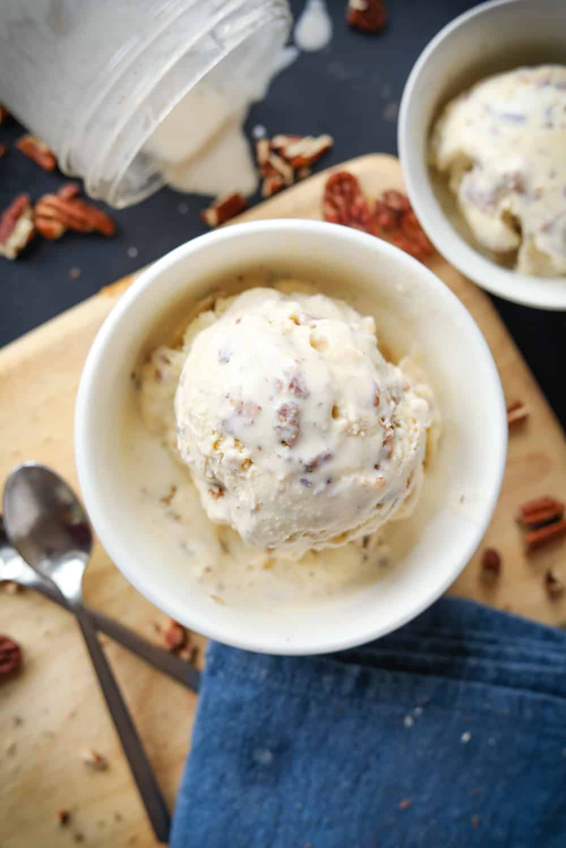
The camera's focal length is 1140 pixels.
The scoop of ice cream at pixel (297, 420) less wide than 0.1 meters? -> Yep
The bowl rim at pixel (91, 459) less wide than 0.05 meters? -> Nope
The white ceramic bowl at pixel (404, 328) less wide than 0.3 meters? -> Yep
Depth to the white ceramic bowl at pixel (404, 328), please. [metres] Tell me briefly. -> The white ceramic bowl at pixel (404, 328) lies at roughly 0.323 meters from the camera.
